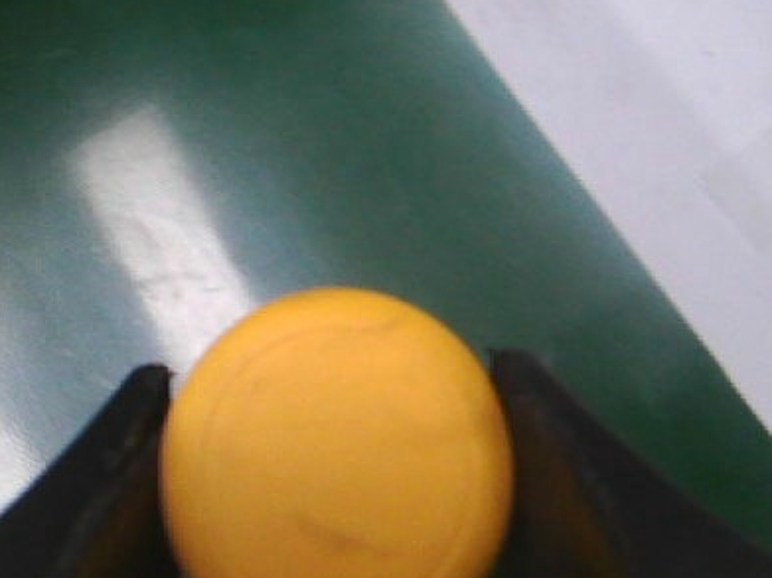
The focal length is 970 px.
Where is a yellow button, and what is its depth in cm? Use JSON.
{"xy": [340, 470], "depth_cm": 10.2}
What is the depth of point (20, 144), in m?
0.223
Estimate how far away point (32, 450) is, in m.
0.200
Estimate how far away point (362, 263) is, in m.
0.213
